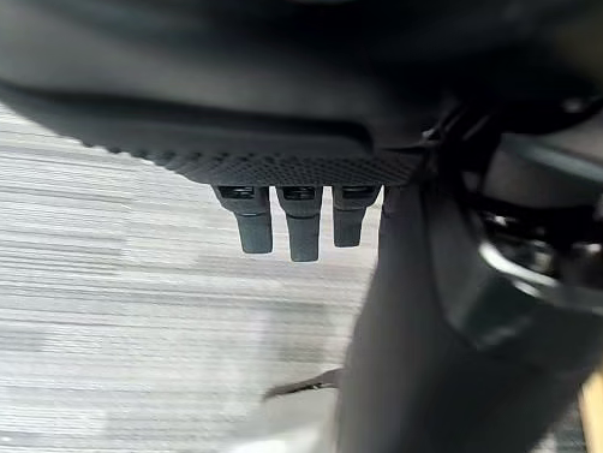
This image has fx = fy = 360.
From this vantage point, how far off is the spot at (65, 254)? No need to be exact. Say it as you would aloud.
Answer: Five hundred ninety-four millimetres
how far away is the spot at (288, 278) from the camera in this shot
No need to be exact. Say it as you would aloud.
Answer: Five hundred eighty-nine millimetres
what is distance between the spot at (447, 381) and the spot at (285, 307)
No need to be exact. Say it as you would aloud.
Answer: Five hundred thirty millimetres
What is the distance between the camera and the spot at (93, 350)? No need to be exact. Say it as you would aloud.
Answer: Five hundred sixty millimetres
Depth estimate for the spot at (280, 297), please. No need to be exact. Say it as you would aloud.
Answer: Five hundred eighty millimetres
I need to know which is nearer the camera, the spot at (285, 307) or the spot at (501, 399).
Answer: The spot at (501, 399)
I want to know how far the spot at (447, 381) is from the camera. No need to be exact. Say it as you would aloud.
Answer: Fifty-eight millimetres
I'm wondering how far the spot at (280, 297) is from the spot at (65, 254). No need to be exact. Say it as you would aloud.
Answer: Three hundred thirty-one millimetres
